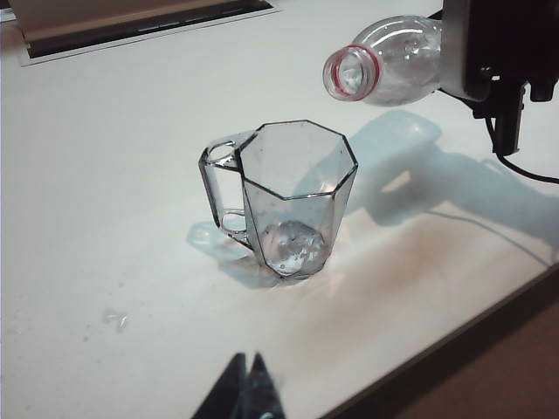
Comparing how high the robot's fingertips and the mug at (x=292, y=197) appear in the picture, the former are lower.
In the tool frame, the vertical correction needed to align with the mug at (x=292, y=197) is 3 centimeters down.
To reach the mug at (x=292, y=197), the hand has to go right.
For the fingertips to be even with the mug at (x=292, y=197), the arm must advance 15 centimeters.
